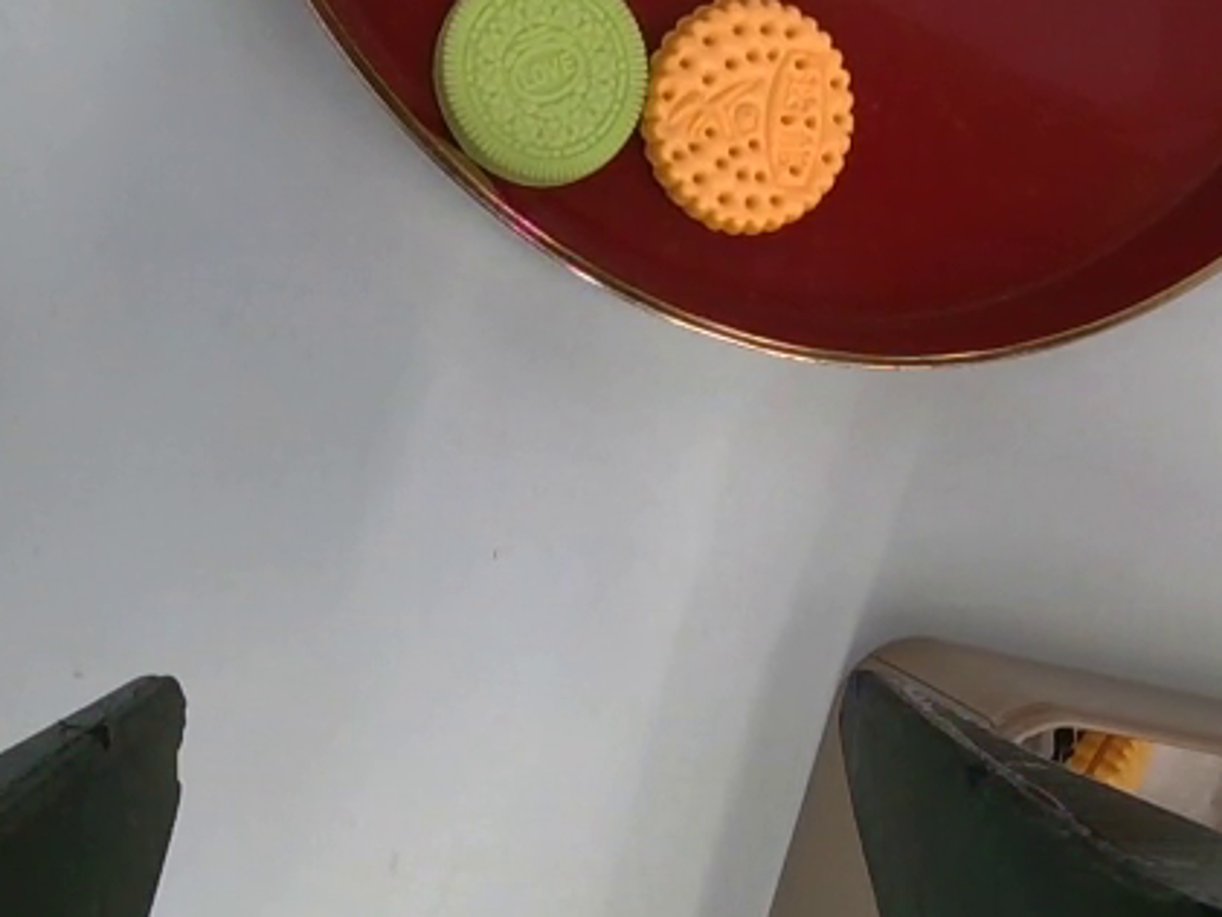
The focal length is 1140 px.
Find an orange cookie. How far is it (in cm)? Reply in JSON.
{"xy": [750, 123], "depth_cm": 24.2}
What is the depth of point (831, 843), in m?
0.276
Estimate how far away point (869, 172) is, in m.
0.259
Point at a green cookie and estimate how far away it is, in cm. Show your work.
Position in the image: (544, 65)
Opposite edges: (436, 72), (645, 72)
Size in pixels = 645 − 436 = 209 px
Physical size ≈ 4.4 cm
Depth = focal length × physical size / size in pixels = 1140 × 4.4 / 209 = 24.0 cm
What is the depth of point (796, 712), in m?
0.287
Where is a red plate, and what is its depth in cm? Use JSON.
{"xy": [1116, 62], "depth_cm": 26.7}
